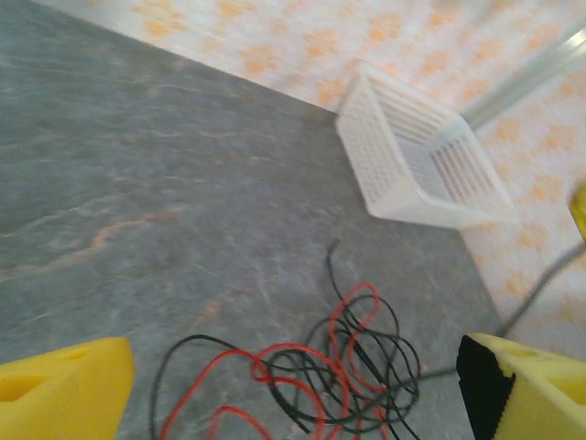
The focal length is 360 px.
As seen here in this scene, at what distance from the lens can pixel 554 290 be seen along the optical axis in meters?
0.639

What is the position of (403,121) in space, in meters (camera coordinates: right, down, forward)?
(0.226, -0.195, 0.706)

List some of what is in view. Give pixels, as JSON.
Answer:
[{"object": "cables", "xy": [339, 367]}]

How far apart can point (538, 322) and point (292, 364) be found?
0.551m

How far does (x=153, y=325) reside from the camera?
11.40 inches

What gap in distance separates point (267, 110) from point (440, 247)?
1.260ft

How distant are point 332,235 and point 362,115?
19.8cm

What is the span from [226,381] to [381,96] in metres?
0.527

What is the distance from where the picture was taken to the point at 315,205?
1.601ft

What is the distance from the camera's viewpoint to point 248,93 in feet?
1.723

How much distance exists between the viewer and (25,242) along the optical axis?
10.40 inches

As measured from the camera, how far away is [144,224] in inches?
12.90

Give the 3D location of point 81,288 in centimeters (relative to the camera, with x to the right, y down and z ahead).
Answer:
(-15.7, 5.1, 27.2)

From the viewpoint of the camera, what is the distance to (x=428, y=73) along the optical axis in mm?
632

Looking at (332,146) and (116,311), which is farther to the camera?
(332,146)

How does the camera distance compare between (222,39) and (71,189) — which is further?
(222,39)

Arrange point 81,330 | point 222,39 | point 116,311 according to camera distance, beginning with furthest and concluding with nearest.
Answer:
point 222,39 → point 116,311 → point 81,330

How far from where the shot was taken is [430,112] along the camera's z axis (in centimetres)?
70.8
